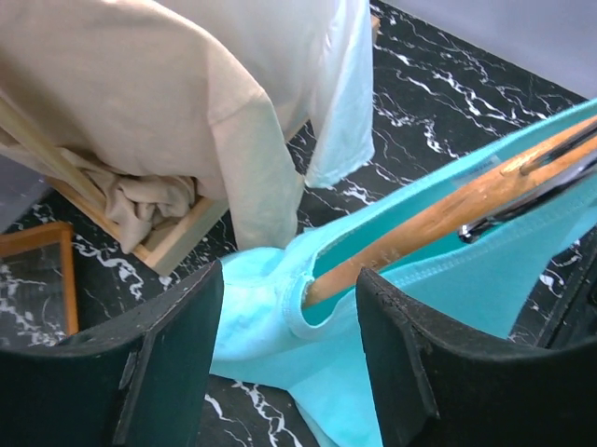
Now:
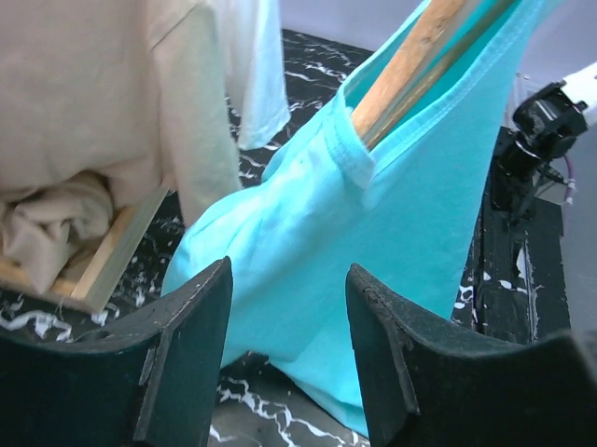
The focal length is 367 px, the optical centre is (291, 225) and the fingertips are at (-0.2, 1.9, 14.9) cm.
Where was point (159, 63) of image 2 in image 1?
[216, 138]
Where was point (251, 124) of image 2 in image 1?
[317, 168]
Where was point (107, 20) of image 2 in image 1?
[181, 94]
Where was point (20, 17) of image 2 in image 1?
[118, 81]
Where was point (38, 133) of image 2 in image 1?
[132, 148]
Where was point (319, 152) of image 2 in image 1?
[281, 295]
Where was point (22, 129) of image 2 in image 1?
[122, 143]
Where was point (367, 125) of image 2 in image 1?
[321, 298]
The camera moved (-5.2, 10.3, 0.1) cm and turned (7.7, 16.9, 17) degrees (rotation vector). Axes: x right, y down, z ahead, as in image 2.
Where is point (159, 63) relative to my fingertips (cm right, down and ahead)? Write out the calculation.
In image 1: (216, 138)
Lens distortion: small
With the camera's turn undone = (216, 138) rotated by (-7.7, -16.9, -17) degrees = (78, 226)
Shift in y = 226 - 63 = 163 px
Pixels from centre = 226 - 225 = 1 px
Depth = (focal length × move down - pixels from centre × move ahead) / shift = (367 × 10.3 - 1 × 0.1) / 163 = (3780.1 - 0.1) / 163 = 3780 / 163 = 23.2 cm
Right of the camera ≈ -8.4 cm
Down from the camera ≈ -10.4 cm
Offset = (right, down, depth) - fingertips = (-8.4, -10.4, 23.2) - (-0.2, 1.9, 14.9) = (-8.2, -12.3, 8.3) cm
Between the fingers? no
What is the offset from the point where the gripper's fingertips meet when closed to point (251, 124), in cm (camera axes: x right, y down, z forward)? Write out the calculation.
In image 1: (317, 168)
Lens distortion: small
With the camera's turn undone = (317, 168) rotated by (-7.7, -16.9, -17) degrees = (198, 228)
Shift in y = 228 - 124 = 104 px
Pixels from centre = 228 - 225 = 3 px
Depth = (focal length × move down - pixels from centre × move ahead) / shift = (367 × 10.3 - 3 × 0.1) / 104 = (3780.1 - 0.3) / 104 = 3779.8 / 104 = 36.3 cm
Right of the camera = (x - centre x) × depth / focal length = (251 - 291) × 36.3 / 367 = -4.0 cm
Down from the camera = (y - centre y) × depth / focal length = (124 - 225) × 36.3 / 367 = -10.0 cm
Offset = (right, down, depth) - fingertips = (-4.0, -10.0, 36.3) - (-0.2, 1.9, 14.9) = (-3.8, -11.9, 21.4) cm
Between the fingers? no
